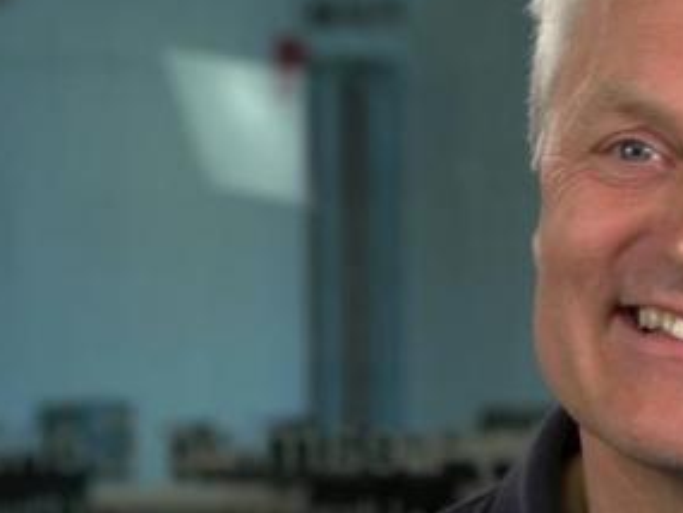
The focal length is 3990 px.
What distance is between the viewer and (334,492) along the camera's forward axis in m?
7.44

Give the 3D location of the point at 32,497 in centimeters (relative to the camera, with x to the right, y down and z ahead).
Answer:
(-61, 48, 790)

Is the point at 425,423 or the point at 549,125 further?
the point at 425,423

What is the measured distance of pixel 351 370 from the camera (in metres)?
7.34

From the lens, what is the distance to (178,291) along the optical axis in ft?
25.5

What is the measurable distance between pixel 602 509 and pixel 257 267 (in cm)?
552

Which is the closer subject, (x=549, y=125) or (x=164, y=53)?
(x=549, y=125)

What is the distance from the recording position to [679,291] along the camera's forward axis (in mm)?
1877

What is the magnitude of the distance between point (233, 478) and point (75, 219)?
2.00 feet

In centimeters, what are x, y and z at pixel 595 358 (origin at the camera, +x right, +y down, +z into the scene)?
(12, 5, 192)

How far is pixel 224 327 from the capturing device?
761 centimetres

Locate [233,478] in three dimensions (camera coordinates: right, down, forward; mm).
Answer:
(-209, 430, 7738)

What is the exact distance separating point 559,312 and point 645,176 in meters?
0.08

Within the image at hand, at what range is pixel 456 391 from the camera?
720 centimetres

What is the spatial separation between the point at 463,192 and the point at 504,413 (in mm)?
404

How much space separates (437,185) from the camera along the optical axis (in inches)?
284

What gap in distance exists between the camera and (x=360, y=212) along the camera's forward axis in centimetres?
732

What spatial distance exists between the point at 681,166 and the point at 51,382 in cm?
612

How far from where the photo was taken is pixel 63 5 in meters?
7.78

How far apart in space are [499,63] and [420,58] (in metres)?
0.17

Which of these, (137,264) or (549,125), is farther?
(137,264)
